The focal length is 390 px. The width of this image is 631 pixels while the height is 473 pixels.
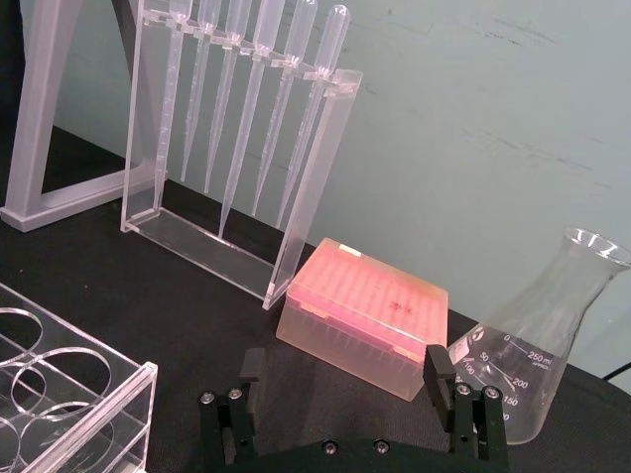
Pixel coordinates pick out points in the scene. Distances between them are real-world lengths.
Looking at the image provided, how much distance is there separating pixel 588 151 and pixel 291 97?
1.533 ft

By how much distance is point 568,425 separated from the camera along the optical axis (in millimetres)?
307

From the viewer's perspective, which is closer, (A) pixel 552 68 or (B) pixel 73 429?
(B) pixel 73 429

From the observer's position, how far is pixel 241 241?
40.0cm

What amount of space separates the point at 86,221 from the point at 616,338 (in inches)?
31.82

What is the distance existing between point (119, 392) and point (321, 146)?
0.184 meters

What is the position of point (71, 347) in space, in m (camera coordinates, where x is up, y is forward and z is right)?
(-0.044, 0.155, -0.097)

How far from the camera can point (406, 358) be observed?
0.853 ft

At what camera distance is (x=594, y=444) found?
0.299m

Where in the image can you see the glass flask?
(544, 331)

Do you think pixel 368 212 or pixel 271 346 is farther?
pixel 368 212

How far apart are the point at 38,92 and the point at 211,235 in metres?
0.173

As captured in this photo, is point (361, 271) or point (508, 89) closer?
point (361, 271)

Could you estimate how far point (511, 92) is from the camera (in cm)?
56.2

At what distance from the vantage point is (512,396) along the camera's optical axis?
0.813ft

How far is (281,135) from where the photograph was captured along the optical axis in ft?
2.325

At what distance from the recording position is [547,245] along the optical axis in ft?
2.084

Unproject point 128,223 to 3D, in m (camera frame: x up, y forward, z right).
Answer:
(0.011, 0.346, -0.166)
